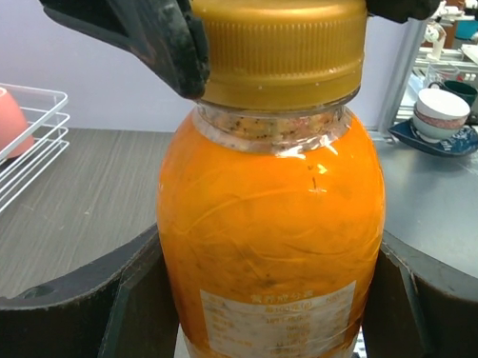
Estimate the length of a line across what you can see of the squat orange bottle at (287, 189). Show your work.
Real span: about 5.7 cm
Opposite edges: (158, 189), (383, 189)
Span in pixels = 383 - 158 = 225 px
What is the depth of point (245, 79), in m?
0.071
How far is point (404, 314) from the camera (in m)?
0.083
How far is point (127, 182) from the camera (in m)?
0.666
